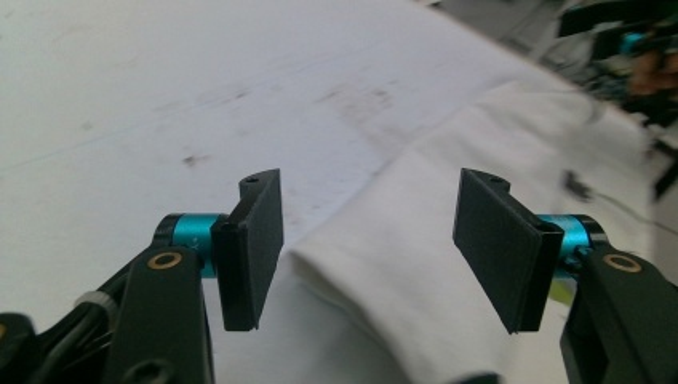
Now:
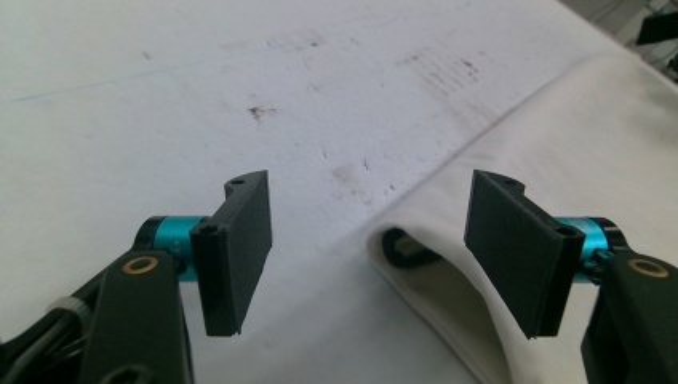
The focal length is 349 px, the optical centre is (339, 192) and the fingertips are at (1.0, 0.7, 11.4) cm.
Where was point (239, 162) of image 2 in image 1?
[177, 205]
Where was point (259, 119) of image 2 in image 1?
[194, 166]
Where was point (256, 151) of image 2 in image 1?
[192, 193]
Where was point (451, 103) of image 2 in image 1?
[367, 128]
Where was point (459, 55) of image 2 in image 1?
[373, 86]
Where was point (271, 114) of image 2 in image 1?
[203, 161]
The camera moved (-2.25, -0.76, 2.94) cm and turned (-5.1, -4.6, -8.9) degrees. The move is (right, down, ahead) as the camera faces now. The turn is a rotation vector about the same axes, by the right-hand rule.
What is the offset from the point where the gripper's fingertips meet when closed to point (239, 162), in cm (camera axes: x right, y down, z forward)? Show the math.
In image 1: (177, 205)
Lens distortion: small
Corrected for the turn = (177, 205) rotated by (5.1, 4.6, 8.9) degrees = (212, 152)
Shift in x = 212 - 239 = -27 px
Pixels from centre = 212 - 339 = -127 px
Depth = (focal length * move right - pixels from centre * move ahead) / shift = (349 * (-2.25) - (-127) * 2.94) / (-27) = (-785.25 - (-373.38)) / (-27) = -411.87 / (-27) = 15.3 cm
Right of the camera = (x - centre x) * depth / focal length = (239 - 339) * 15.3 / 349 = -4.4 cm
Down from the camera = (y - centre y) * depth / focal length = (162 - 192) * 15.3 / 349 = -1.3 cm
Offset = (right, down, depth) - fingertips = (-4.4, -1.3, 15.3) - (1.0, 0.7, 11.4) = (-5.4, -2.0, 3.9) cm
Would closing now pinch that exact spot? no
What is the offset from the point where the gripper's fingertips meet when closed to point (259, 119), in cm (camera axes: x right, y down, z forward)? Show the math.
In image 1: (194, 166)
Lens distortion: small
Corrected for the turn = (194, 166) rotated by (5.1, 4.6, 8.9) degrees = (232, 116)
Shift in x = 232 - 259 = -27 px
Pixels from centre = 232 - 339 = -107 px
Depth = (focal length * move right - pixels from centre * move ahead) / shift = (349 * (-2.25) - (-107) * 2.94) / (-27) = (-785.25 - (-314.58)) / (-27) = -470.67 / (-27) = 17.4 cm
Right of the camera = (x - centre x) * depth / focal length = (259 - 339) * 17.4 / 349 = -4.0 cm
Down from the camera = (y - centre y) * depth / focal length = (119 - 192) * 17.4 / 349 = -3.6 cm
Offset = (right, down, depth) - fingertips = (-4.0, -3.6, 17.4) - (1.0, 0.7, 11.4) = (-5.0, -4.3, 6.0) cm
Would closing now pinch that exact spot? no
